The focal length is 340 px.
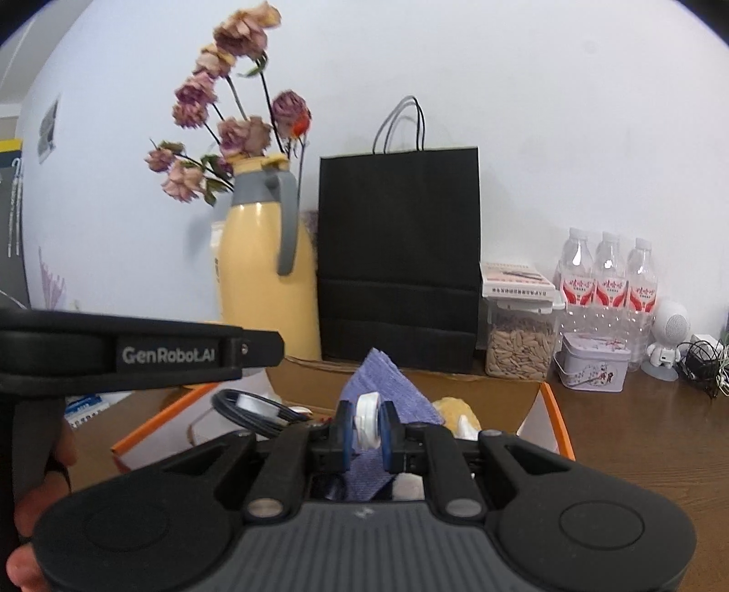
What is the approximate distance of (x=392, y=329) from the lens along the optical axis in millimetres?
518

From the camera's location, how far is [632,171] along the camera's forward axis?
39.5 centimetres

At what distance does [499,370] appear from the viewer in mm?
466

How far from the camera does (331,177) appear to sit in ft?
1.62

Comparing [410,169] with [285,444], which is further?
[410,169]

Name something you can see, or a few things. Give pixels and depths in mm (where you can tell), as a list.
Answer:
- purple cloth (387, 387)
- small white disc (367, 426): 132 mm
- open cardboard box (496, 396): 322 mm
- coiled black cable (255, 412)

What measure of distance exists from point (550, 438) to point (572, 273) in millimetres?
338

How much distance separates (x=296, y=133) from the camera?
1.187 ft

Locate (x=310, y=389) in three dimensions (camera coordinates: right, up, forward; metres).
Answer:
(-0.066, -0.071, 0.391)

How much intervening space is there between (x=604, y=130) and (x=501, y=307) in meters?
0.38

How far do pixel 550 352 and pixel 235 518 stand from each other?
1.538ft

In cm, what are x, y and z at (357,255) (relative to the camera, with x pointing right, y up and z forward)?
(-1.3, 11.3, 51.4)

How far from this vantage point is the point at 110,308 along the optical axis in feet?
3.32

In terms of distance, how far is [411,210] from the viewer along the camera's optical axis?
46.2cm

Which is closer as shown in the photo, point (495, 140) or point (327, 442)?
point (327, 442)

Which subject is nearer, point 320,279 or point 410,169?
point 410,169

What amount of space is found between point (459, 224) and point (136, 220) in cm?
94.6

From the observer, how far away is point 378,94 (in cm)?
51.1
